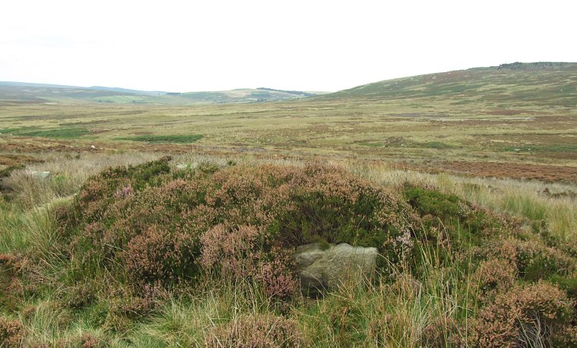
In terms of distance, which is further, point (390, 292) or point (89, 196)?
point (89, 196)

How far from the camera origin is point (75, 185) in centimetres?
891

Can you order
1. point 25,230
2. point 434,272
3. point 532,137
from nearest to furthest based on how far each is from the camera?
1. point 434,272
2. point 25,230
3. point 532,137

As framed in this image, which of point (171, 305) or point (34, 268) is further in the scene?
point (34, 268)

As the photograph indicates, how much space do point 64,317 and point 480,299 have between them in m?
4.23

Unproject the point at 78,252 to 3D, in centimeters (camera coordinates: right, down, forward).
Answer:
(-286, 107, 465)

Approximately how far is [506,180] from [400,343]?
22321 mm

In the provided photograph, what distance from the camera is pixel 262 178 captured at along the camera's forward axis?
5867 millimetres

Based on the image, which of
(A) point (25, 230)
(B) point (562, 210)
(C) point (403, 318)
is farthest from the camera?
(B) point (562, 210)

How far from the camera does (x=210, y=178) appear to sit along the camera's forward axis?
244 inches

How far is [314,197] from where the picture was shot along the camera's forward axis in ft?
15.5

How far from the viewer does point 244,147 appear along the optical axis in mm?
40469

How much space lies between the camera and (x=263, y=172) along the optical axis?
6.16m

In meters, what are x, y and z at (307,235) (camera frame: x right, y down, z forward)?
(0.25, 0.79, 4.35)

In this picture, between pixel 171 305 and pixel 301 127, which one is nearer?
pixel 171 305

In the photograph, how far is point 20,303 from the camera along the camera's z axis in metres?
3.87

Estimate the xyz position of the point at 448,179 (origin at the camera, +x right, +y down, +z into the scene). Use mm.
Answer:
(5106, 182, 10906)

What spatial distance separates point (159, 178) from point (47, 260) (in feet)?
7.62

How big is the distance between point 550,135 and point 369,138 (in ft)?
81.2

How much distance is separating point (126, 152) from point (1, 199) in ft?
63.8

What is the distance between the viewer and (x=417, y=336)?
9.23ft

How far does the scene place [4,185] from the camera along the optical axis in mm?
9102

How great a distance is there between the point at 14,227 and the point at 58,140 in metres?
41.9
